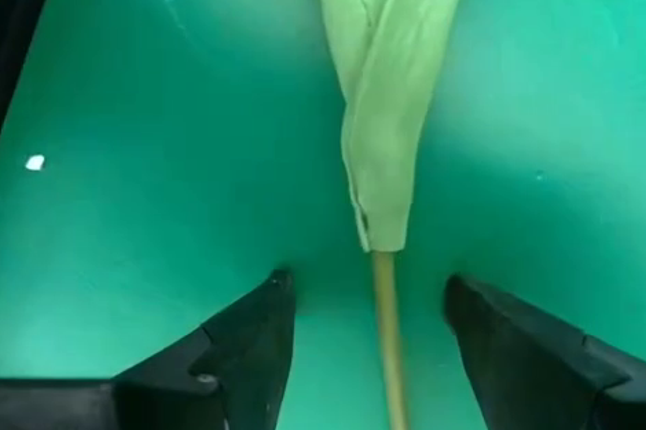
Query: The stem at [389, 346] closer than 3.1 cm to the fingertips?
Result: yes
